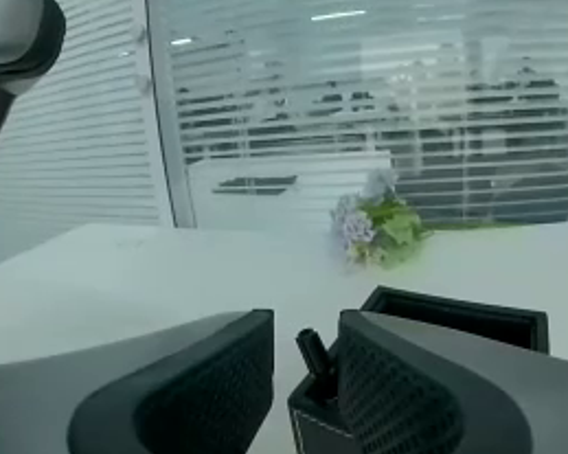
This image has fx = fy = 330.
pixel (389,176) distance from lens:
45.8 cm
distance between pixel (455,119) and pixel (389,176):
13.9 cm
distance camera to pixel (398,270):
42.5 cm
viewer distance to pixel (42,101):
68.7 cm
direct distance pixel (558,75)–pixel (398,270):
38.3 cm
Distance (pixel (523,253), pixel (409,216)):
16.9 cm
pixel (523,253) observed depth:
39.5 cm
